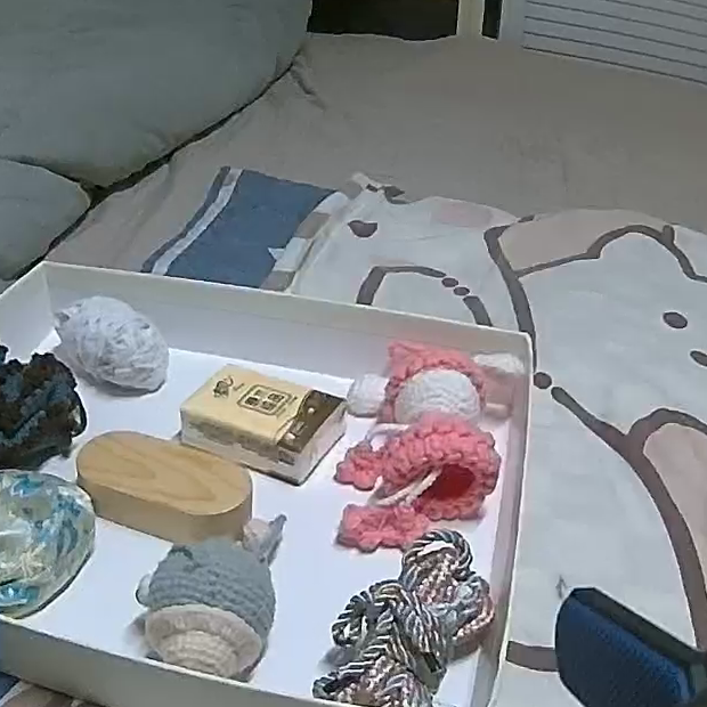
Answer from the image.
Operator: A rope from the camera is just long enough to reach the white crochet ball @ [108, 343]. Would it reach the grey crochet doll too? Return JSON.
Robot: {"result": "yes"}
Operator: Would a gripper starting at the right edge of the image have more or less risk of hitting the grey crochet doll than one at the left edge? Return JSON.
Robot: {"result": "less"}
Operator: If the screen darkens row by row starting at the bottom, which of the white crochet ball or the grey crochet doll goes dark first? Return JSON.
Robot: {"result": "the grey crochet doll"}
